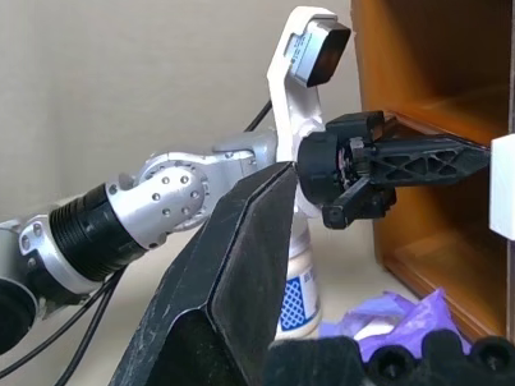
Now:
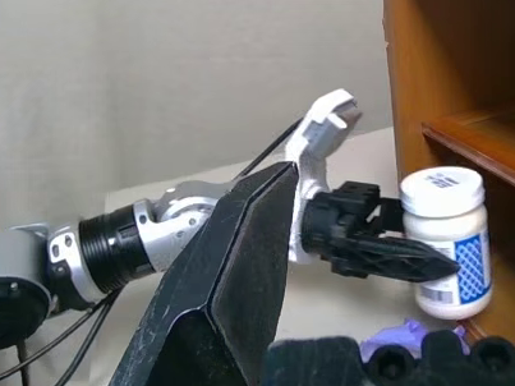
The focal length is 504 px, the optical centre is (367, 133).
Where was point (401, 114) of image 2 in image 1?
[370, 99]
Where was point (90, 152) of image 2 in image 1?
[31, 163]
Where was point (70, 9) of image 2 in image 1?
[5, 12]
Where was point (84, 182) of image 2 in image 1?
[26, 194]
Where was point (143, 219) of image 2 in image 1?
moved
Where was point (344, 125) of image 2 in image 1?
moved
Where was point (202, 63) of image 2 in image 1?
[150, 66]
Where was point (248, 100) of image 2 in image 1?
[199, 102]
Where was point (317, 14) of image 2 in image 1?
[266, 15]
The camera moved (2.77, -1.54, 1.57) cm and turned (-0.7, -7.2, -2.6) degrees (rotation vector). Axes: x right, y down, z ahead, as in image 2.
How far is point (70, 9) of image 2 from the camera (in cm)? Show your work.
In image 1: (5, 12)
Lens distortion: too large to triangulate
Estimated depth ≈ 69.4 cm
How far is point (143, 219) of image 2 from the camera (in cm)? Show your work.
In image 1: it moved, so can't triangulate
Estimated depth ≈ 33.8 cm
